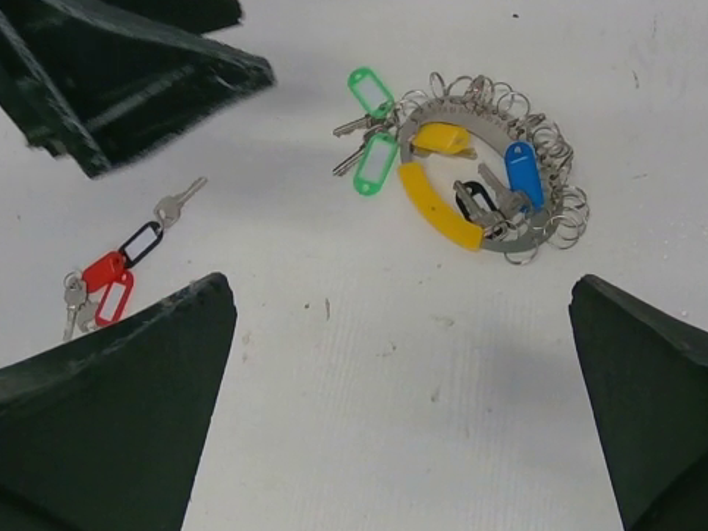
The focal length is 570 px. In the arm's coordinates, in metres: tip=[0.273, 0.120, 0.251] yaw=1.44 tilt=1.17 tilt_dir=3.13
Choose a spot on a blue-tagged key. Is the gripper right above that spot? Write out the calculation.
Blue-tagged key: at (521, 163)
Going straight down, the gripper lands at: (508, 340)
Error right in the image ~ 0.015 m
Error up in the image ~ 0.113 m
Image right, in the arm's axes = (cos(yaw), sin(yaw)) = (cos(1.44), sin(1.44)) = (0.130, 0.991)
Image up, in the arm's axes = (-sin(yaw), cos(yaw)) = (-0.991, 0.130)
Move = error right * image right + error up * image up = 0.015 * (0.130, 0.991) + 0.113 * (-0.991, 0.130) = (-0.110, 0.030) m
New position = tip + move = (0.273, 0.120) + (-0.110, 0.030) = (0.163, 0.150) m
Distance to move = sqrt((-0.110)**2 + 0.030**2) = 0.114 m
Lined up (within 0.02 m)? 0.114 >= 0.02, so no
